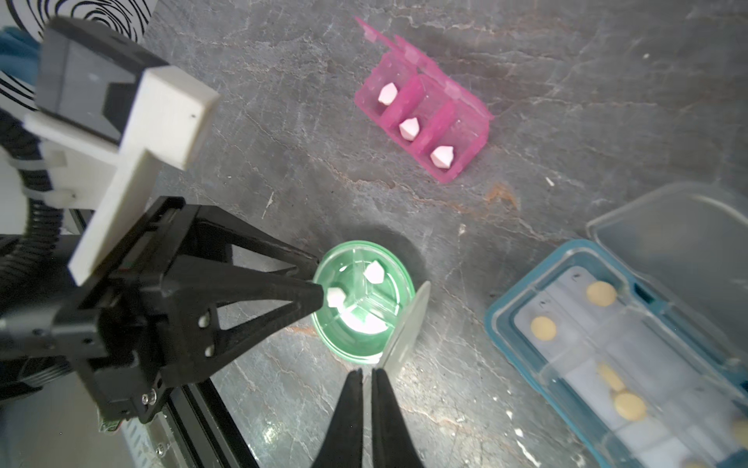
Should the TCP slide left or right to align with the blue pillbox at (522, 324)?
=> Right!
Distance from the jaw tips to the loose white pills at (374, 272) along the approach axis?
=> Roughly 3.2 in ahead of the tips.
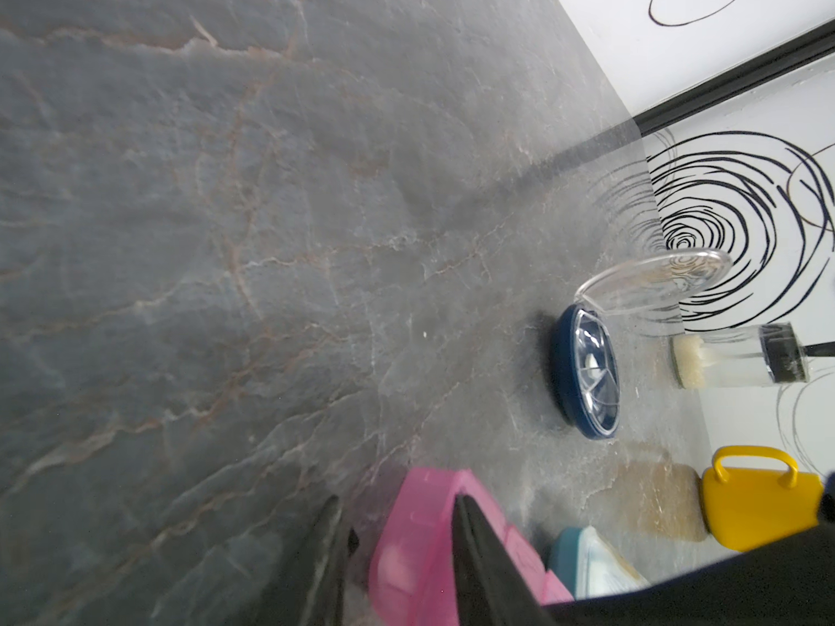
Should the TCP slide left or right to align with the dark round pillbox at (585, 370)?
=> Right!
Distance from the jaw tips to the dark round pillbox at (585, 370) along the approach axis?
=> Roughly 4.2 in ahead of the tips.
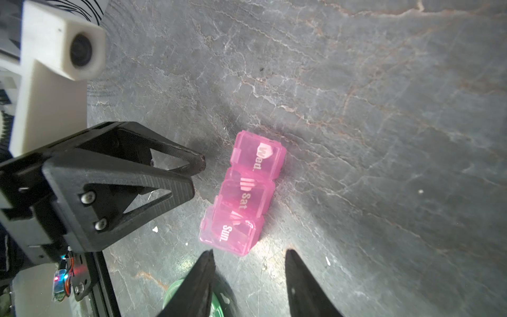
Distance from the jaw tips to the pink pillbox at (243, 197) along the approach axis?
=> Roughly 1.9 in ahead of the tips.
